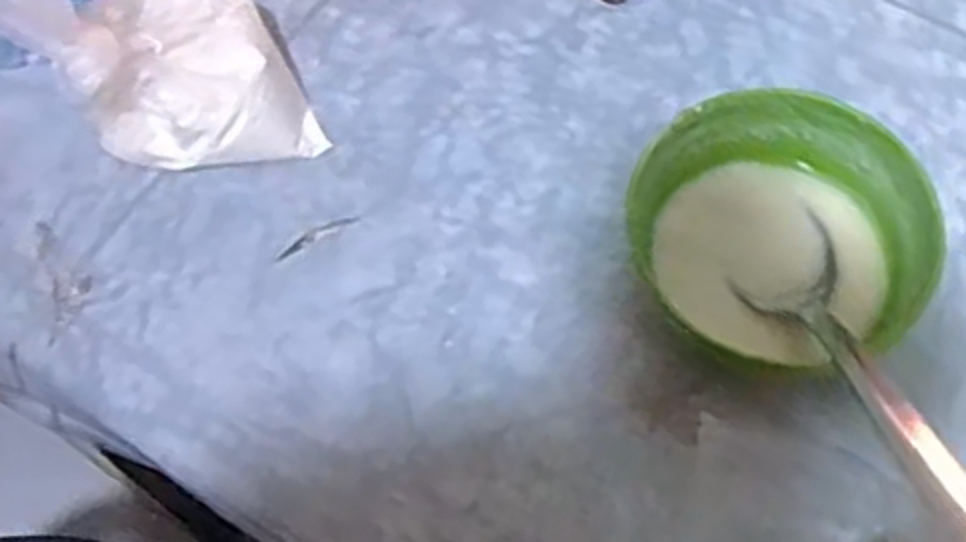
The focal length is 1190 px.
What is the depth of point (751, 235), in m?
0.363
